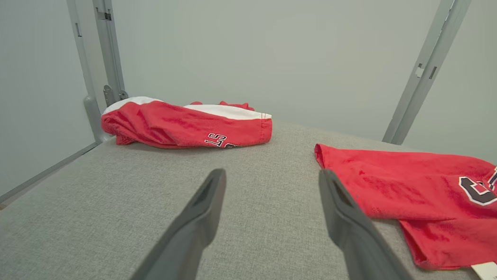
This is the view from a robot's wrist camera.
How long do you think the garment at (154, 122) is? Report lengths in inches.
I'd guess 9.9 inches.
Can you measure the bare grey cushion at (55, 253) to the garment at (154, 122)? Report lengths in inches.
I'd say 7.2 inches.
